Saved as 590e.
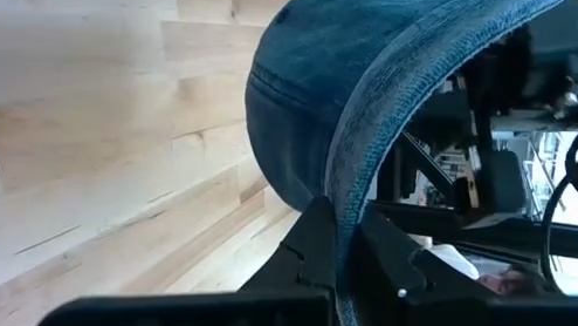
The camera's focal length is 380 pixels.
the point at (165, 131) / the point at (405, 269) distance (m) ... 0.253
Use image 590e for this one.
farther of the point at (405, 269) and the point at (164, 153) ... point at (164, 153)
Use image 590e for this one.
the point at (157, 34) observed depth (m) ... 0.273
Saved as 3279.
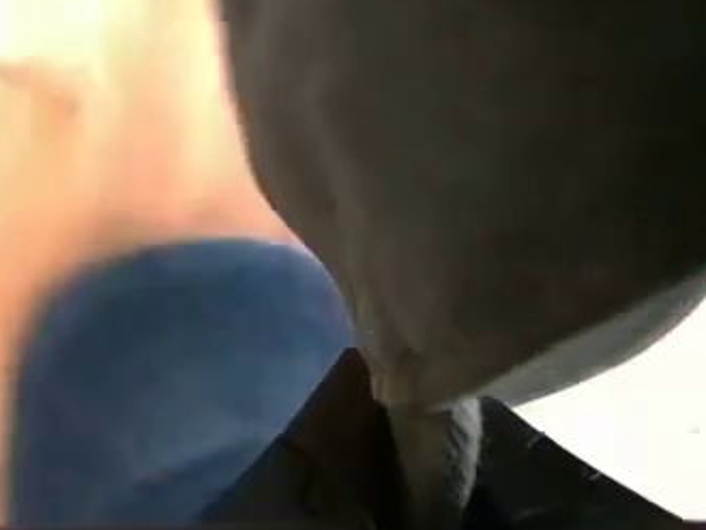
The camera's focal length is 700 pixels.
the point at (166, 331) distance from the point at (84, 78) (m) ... 0.100
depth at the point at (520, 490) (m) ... 0.064
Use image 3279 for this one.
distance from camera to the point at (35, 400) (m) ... 0.242
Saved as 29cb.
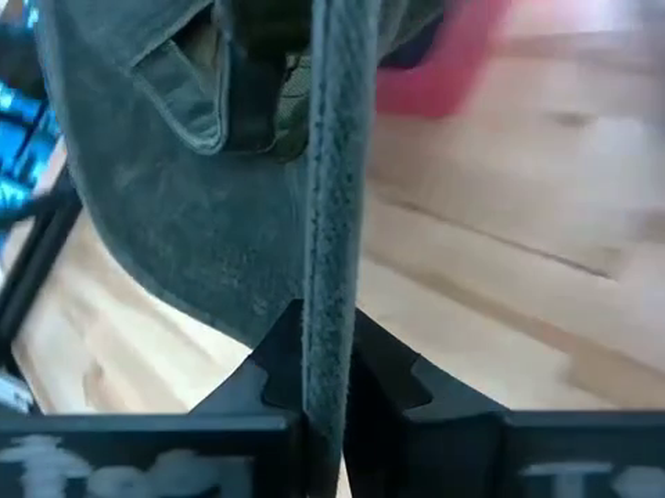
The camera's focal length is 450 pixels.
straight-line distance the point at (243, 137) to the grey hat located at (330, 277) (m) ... 0.086
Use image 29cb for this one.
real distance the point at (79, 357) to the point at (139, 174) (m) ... 0.411
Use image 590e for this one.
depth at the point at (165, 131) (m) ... 0.289
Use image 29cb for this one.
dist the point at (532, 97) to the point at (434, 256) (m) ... 0.120
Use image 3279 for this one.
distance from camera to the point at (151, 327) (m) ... 0.255
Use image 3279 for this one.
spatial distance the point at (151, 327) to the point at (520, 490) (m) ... 0.211
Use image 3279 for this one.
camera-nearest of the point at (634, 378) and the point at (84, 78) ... point at (84, 78)
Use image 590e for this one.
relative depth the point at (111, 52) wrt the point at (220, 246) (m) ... -0.125
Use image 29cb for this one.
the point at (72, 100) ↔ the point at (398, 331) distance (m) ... 0.227
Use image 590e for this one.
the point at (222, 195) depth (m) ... 0.363
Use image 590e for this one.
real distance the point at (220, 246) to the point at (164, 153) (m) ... 0.119
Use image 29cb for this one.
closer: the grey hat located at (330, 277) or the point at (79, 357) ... grey hat located at (330, 277)
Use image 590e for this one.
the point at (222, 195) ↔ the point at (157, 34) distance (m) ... 0.155
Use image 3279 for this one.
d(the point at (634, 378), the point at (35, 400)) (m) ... 0.365
